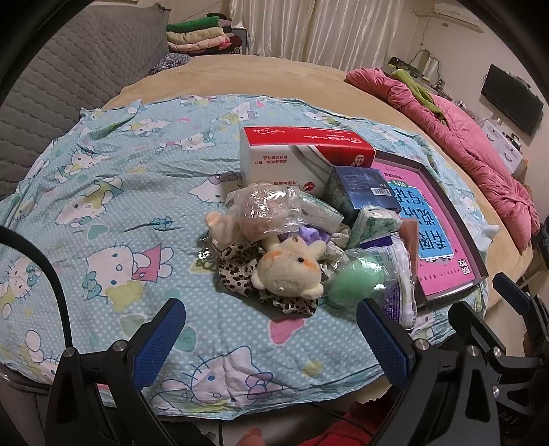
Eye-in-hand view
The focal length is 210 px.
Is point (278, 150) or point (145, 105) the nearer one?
Point (278, 150).
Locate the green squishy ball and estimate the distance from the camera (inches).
(356, 281), 7 in
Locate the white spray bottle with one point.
White spray bottle not found.
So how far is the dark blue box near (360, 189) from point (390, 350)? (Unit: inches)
8 in.
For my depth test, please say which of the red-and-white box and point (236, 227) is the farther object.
The red-and-white box.
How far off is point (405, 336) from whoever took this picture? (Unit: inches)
3 in.
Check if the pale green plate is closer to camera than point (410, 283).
Not in the image.
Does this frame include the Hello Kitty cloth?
Yes.
